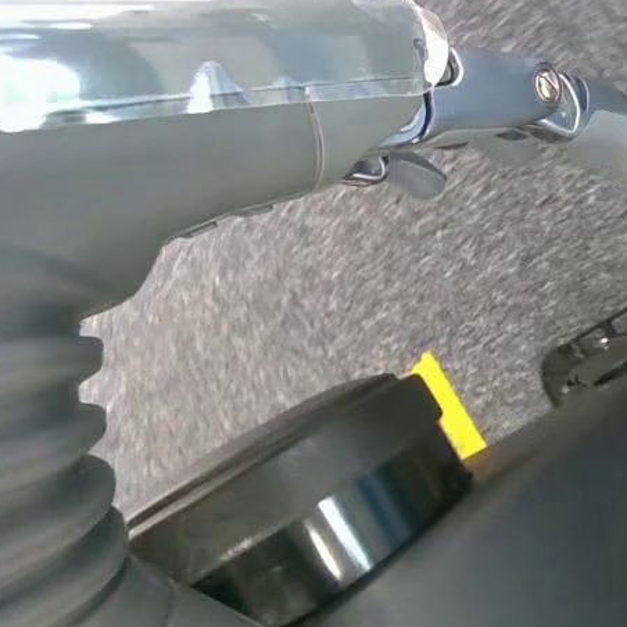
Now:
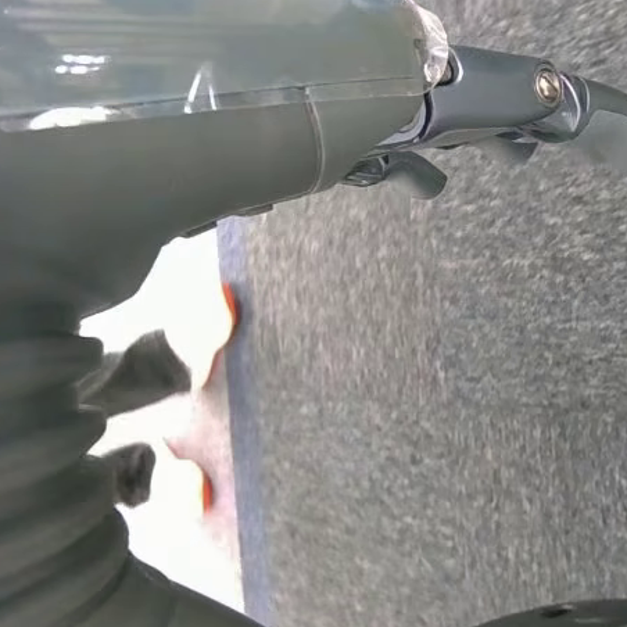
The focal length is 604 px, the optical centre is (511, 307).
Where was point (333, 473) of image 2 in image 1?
[160, 412]
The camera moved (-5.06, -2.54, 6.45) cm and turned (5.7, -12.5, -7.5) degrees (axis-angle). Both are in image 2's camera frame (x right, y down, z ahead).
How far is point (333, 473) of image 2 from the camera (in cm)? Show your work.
In image 1: (160, 412)
Lens distortion: small
Corrected for the turn = (160, 412) rotated by (-5.7, 12.5, 7.5) degrees = (301, 427)
Disparity in y = 427 - 473 = -46 px
Pixels from centre = 427 - 307 = 120 px
Depth = (focal length × move down - pixels from centre × move ahead) / disparity = (604 × (-2.54) - 120 × 6.45) / (-46) = (-1534.16 - 774) / (-46) = -2308.16 / (-46) = 50.2 cm
